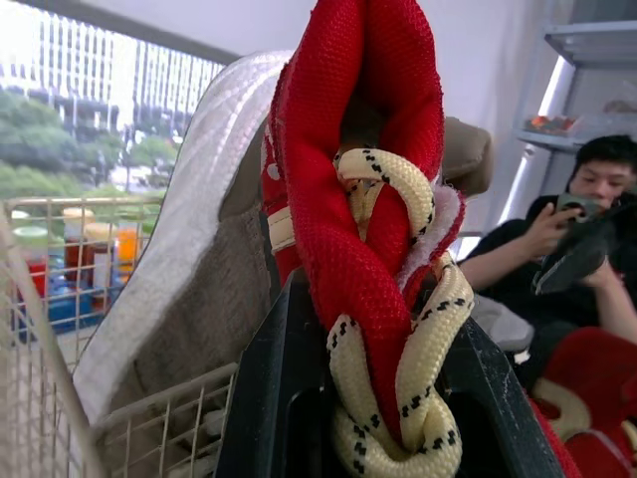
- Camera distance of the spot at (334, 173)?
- Estimated at 7.4 cm.
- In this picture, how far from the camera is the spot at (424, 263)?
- It's 6.7 cm away.
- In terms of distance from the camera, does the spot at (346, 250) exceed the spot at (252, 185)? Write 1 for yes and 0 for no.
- 0
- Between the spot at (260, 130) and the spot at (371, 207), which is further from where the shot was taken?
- The spot at (260, 130) is further.
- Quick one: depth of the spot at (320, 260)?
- That's 6.4 cm.
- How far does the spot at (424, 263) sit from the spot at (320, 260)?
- roughly 1.8 cm
